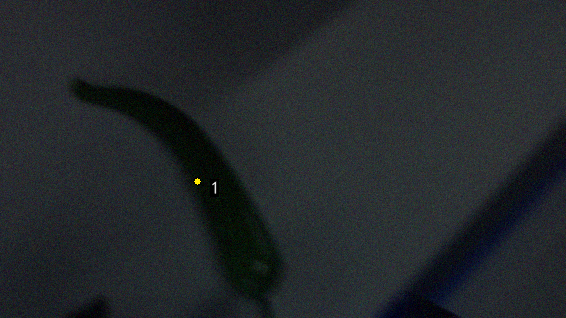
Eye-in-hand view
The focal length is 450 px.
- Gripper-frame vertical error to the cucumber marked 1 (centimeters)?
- 0.7 cm up
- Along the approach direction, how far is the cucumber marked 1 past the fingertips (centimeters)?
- 11.9 cm
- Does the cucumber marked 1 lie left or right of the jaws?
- left
